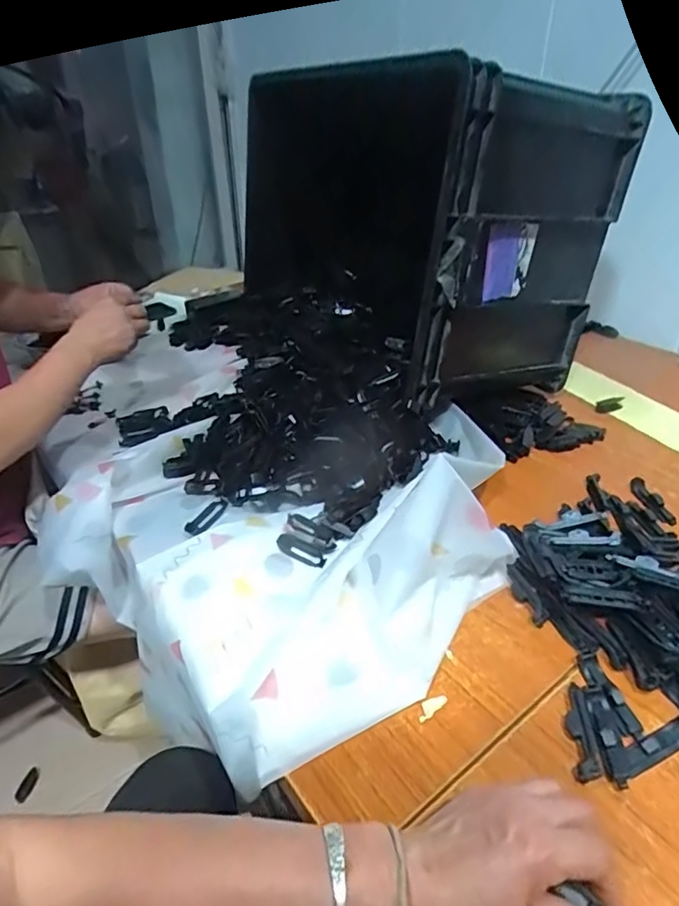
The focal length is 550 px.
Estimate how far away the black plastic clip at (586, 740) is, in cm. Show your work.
Edges: (570, 685), (591, 781)
Actual span ≈ 7.6 cm
Apparent span = √((591 − 570)² + (781 − 685)²) = 98 px
Depth = focal length × actual span / apparent span = 550 × 7.6 / 98 = 42.7 cm
